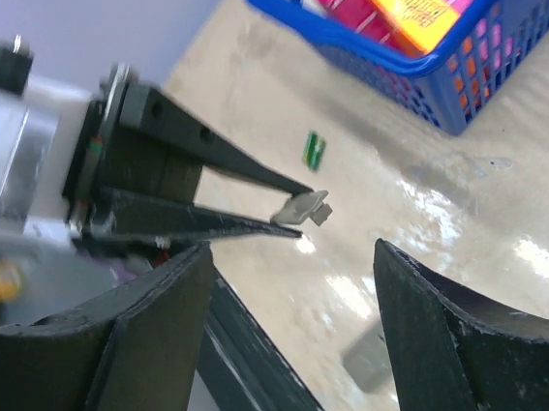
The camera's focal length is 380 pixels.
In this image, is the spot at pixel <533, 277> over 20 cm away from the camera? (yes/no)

yes

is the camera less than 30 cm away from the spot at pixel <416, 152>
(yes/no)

no

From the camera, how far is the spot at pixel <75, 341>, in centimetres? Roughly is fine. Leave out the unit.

6

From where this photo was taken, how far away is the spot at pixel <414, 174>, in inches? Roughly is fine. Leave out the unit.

17

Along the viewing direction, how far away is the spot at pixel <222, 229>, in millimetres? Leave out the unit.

213

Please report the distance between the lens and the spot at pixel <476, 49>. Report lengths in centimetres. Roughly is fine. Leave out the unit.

28

